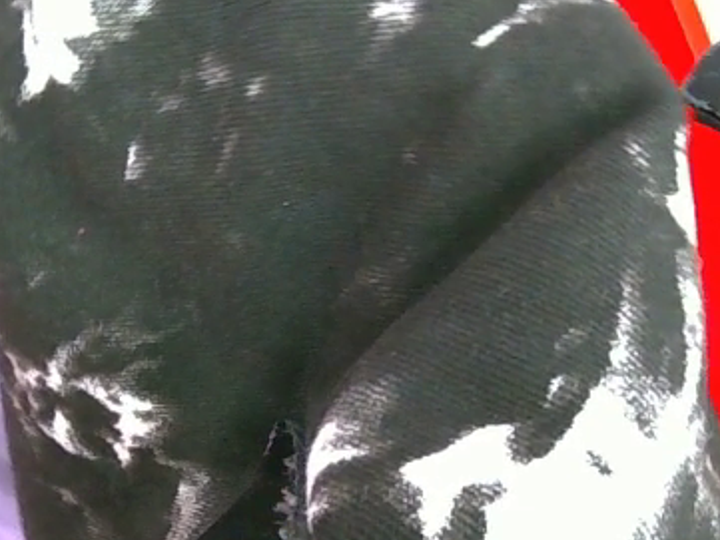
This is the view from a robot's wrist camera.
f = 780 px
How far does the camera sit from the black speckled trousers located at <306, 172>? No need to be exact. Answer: 12 cm
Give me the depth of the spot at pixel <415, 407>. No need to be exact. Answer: 9 cm
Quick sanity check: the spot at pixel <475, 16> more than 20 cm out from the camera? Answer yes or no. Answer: no
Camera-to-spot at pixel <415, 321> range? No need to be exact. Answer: 10 cm
